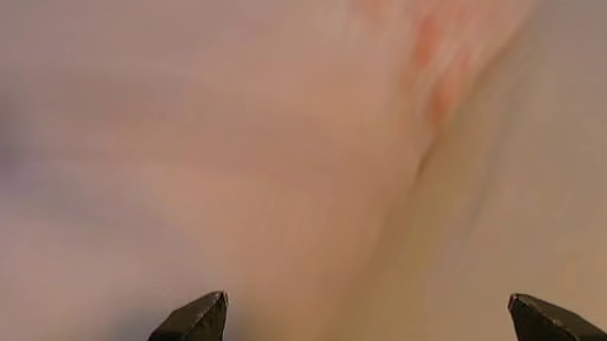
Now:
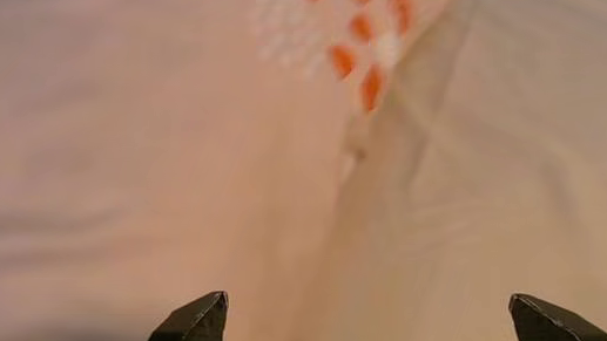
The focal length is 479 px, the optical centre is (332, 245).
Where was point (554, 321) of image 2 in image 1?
on the gripper
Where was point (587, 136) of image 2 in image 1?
out of view
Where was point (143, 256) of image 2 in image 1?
hidden
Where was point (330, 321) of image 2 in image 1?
out of view
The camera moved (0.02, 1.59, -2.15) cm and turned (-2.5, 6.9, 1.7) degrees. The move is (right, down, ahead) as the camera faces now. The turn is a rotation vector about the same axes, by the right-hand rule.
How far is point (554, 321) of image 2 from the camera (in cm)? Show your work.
Match in image 1: it moves with the camera, so can't triangulate
Estimated depth ≈ 9.4 cm
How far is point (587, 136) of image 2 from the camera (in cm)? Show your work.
Match in image 1: out of view, so can't triangulate
Estimated depth ≈ 40.6 cm
